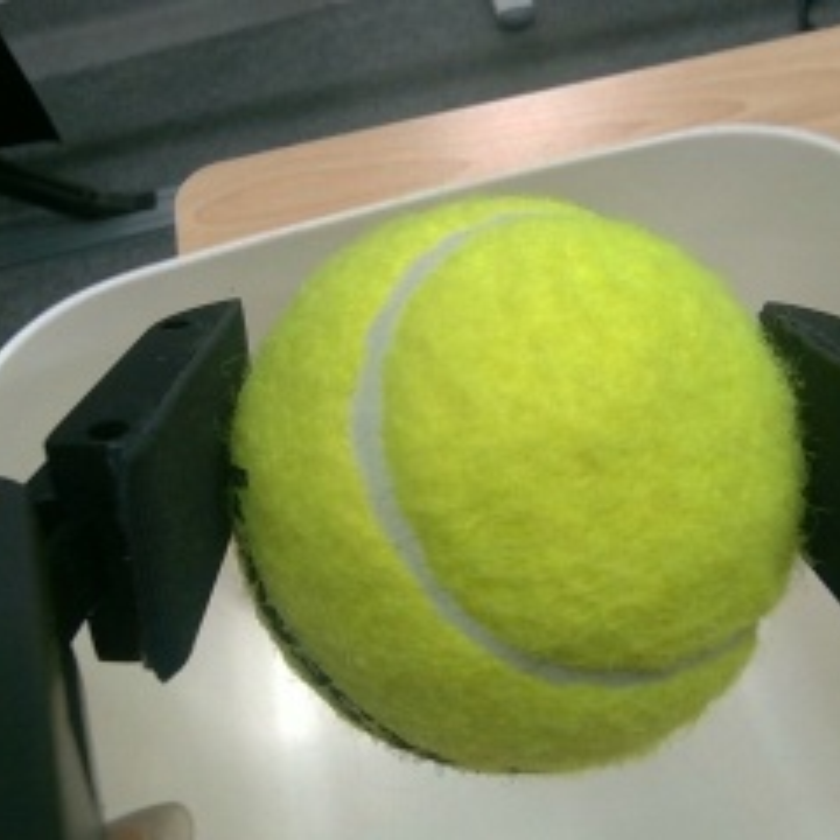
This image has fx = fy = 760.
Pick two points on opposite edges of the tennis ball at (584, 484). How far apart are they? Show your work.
Physical span ≈ 6.6 cm
Edge pixels: (243, 484), (799, 484)
Apparent span = 799 − 243 = 556 px
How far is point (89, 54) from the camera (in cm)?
144.5
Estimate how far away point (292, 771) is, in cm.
22.8
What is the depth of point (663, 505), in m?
0.078
